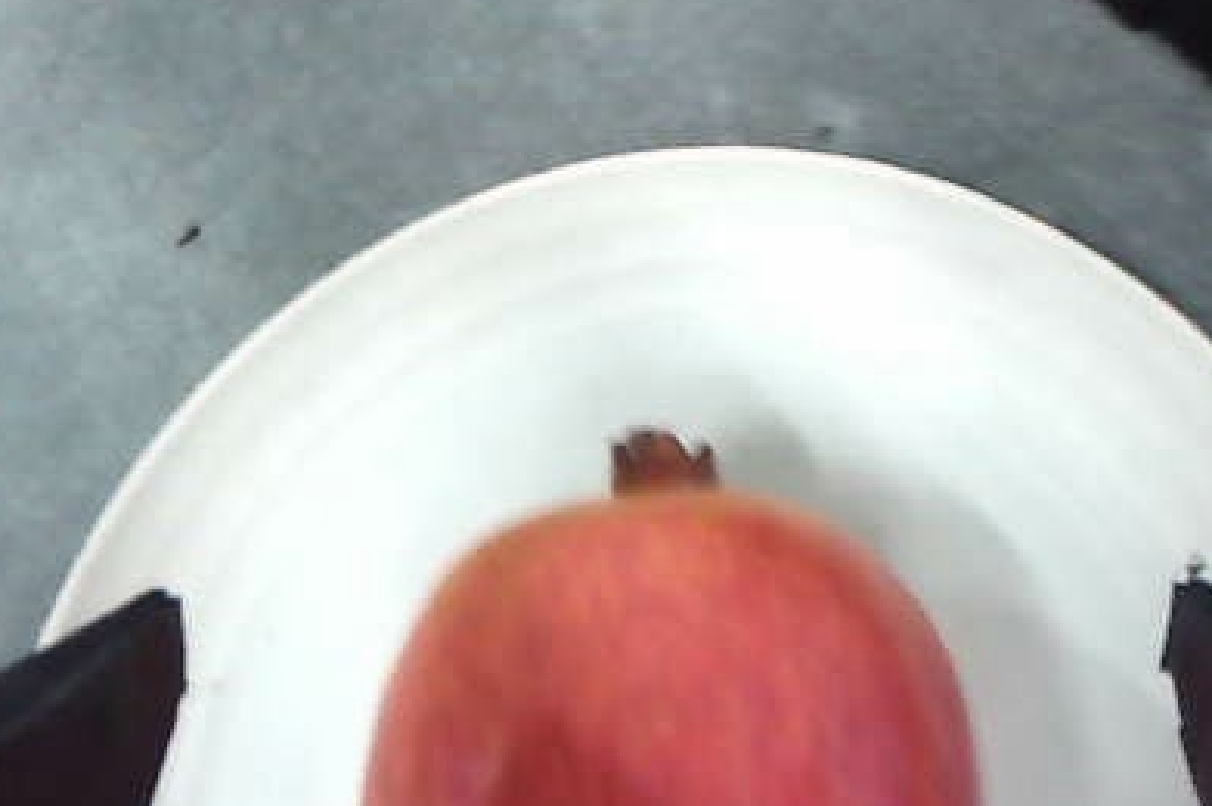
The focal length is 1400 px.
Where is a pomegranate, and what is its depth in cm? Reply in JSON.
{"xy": [671, 779], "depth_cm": 14.1}
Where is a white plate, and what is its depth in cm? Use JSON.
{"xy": [900, 302], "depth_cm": 22.6}
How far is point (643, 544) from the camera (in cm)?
15.9
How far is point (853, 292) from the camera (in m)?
0.228
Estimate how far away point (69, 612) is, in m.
0.220
